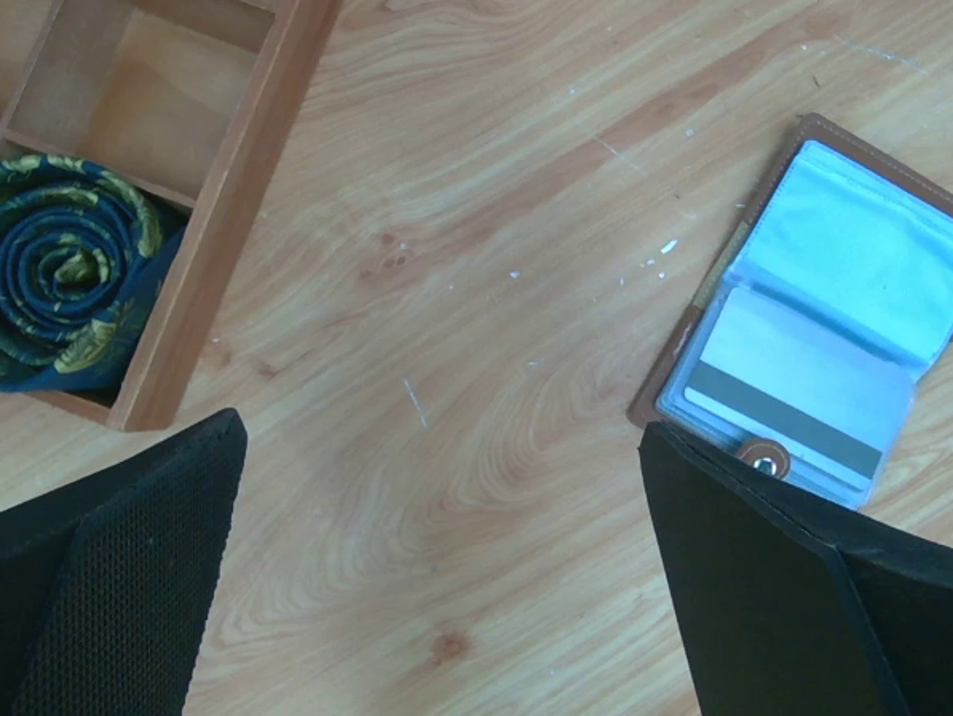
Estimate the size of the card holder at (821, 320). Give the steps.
True size ≈ 13.8 cm
Edge pixels: (756, 440), (906, 168)
Apparent size = √((906 - 756)² + (440 - 168)²) = 311 px
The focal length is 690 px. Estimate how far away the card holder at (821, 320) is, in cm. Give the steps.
Depth = focal length × true size / apparent size = 690 × 13.8 / 311 = 30.6 cm
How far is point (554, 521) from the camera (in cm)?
29.6
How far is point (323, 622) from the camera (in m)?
0.29
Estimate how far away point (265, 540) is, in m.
0.29
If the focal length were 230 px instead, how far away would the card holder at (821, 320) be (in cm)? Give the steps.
Depth = focal length × true size / apparent size = 230 × 13.8 / 311 = 10.2 cm
